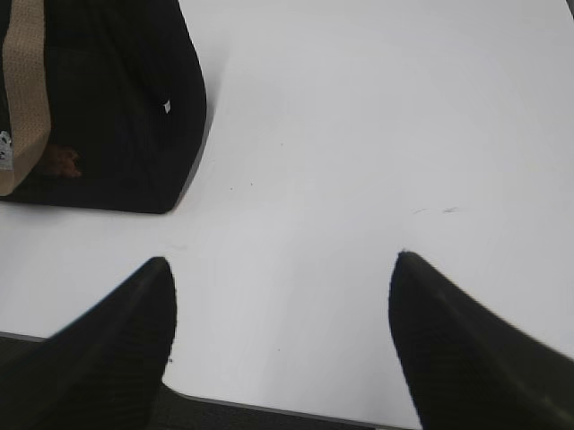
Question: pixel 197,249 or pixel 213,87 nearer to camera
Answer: pixel 197,249

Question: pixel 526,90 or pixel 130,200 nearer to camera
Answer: pixel 130,200

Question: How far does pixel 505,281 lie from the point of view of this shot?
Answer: approximately 36.1 cm

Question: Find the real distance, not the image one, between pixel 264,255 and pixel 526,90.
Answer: approximately 33.8 cm

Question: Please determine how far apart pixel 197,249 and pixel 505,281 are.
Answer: approximately 25.6 cm

